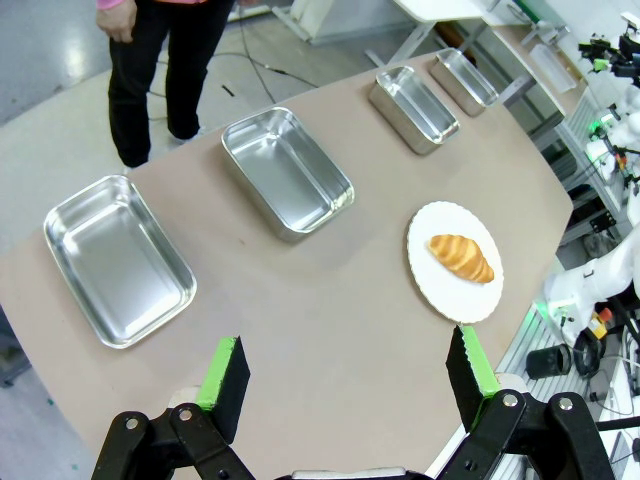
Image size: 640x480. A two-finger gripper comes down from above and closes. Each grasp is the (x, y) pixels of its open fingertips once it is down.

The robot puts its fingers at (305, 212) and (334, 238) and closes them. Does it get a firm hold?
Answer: Yes

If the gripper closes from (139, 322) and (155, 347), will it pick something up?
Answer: Yes

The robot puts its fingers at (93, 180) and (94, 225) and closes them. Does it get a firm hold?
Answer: Yes

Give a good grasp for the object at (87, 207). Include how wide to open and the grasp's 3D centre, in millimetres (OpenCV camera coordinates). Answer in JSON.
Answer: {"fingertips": [[141, 243], [168, 222]], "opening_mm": 44, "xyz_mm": [-200, -15, 409]}

